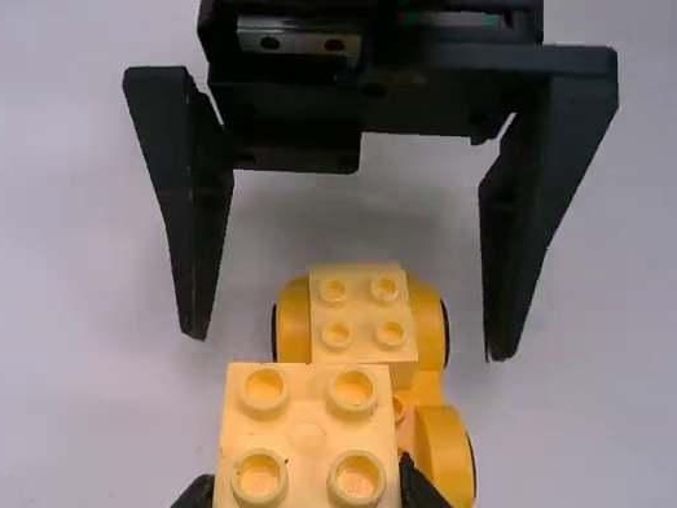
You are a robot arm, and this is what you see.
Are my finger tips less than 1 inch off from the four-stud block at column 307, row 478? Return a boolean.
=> True
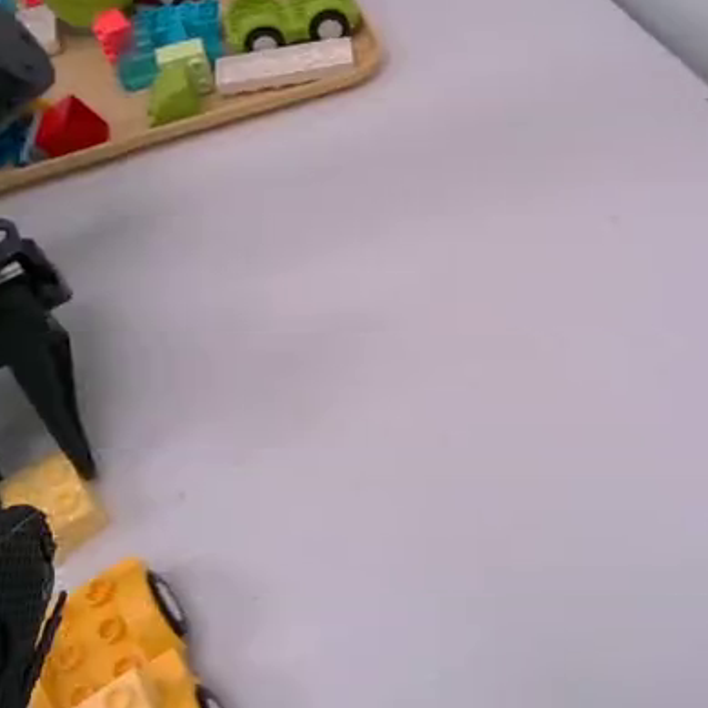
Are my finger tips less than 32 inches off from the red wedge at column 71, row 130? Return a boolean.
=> True
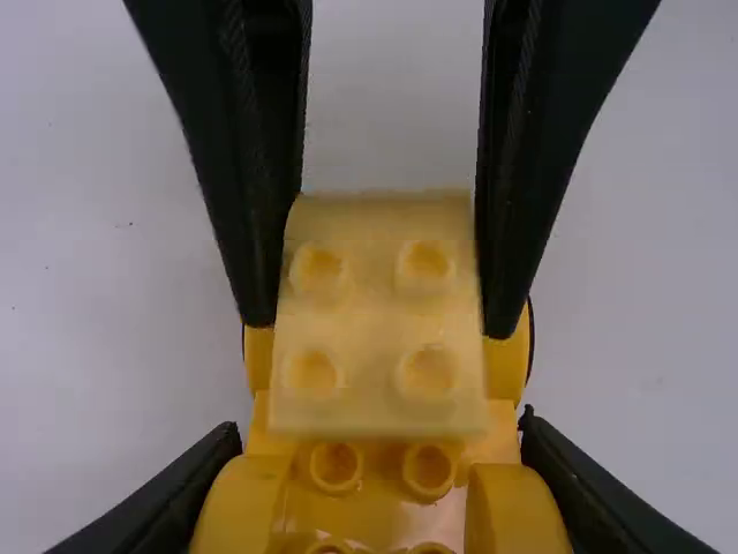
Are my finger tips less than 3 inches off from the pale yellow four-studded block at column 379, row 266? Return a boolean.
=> True
